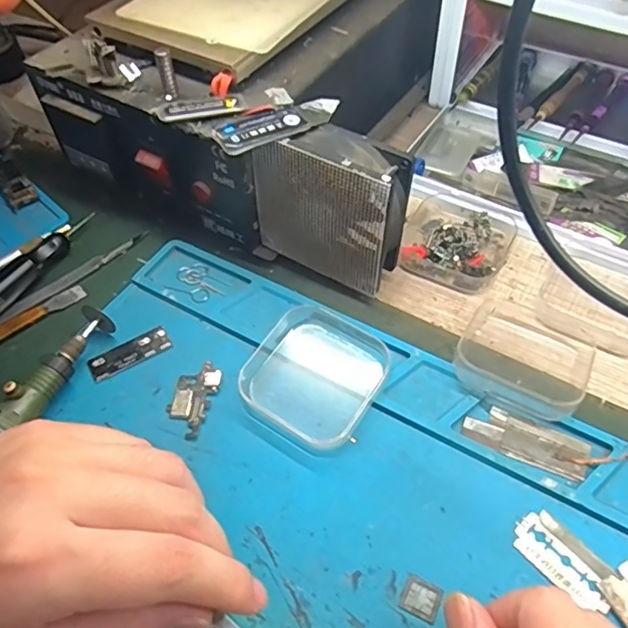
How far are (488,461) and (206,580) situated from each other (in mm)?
140

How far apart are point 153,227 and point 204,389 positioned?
0.452ft

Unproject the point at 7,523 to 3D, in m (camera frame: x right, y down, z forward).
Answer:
(-0.089, 0.061, 0.159)

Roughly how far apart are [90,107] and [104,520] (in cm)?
24.1

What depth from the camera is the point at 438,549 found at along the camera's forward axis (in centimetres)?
23.3

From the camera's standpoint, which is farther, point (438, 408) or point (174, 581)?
point (438, 408)

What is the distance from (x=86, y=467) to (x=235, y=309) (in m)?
0.14

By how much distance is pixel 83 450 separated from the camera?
19.2 cm

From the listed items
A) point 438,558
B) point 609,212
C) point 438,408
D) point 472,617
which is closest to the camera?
point 472,617

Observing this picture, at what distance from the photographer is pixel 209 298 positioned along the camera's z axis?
0.32 meters

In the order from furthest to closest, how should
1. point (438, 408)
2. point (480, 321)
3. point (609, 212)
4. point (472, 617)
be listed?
point (609, 212), point (480, 321), point (438, 408), point (472, 617)

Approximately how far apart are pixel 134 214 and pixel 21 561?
261mm

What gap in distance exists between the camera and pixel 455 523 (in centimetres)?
23.9

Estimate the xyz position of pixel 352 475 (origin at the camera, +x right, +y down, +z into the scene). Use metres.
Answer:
(0.018, 0.075, 0.253)

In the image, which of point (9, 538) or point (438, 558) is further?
point (438, 558)

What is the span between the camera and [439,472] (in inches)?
9.94

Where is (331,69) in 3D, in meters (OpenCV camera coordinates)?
(0.010, -0.143, 0.320)

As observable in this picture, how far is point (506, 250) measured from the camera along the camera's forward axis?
0.34 meters

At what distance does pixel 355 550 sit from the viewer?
234 mm

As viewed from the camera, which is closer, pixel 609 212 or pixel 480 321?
pixel 480 321

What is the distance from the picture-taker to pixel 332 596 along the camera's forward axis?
0.22m

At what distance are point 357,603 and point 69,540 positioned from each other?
0.392ft

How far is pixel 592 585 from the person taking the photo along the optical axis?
0.726ft
